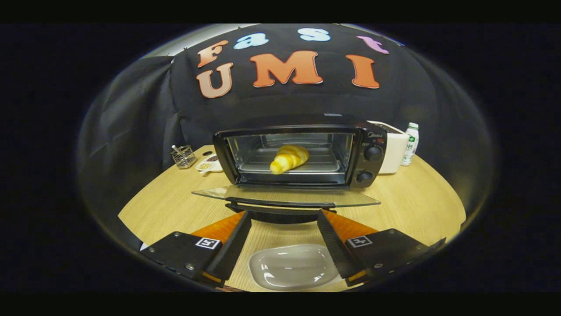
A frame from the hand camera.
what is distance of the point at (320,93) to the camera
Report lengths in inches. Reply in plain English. Relative to the camera, the point at (320,93) sits at a depth of 26.7 inches.
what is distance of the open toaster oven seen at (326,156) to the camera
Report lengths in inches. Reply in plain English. Relative to the camera, the open toaster oven seen at (326,156) sits at a depth of 15.2 inches.
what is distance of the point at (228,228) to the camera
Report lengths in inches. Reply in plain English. Relative to the camera, the point at (228,228) sits at a depth of 4.3 inches.
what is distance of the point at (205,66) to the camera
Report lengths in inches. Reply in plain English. Relative to the camera, the point at (205,66) sits at a depth of 24.7 inches.
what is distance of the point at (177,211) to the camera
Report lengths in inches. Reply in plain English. Relative to the camera, the point at (177,211) sits at a depth of 11.6 inches.
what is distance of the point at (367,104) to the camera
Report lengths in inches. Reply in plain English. Relative to the camera, the point at (367,104) sits at a depth of 25.8 inches.
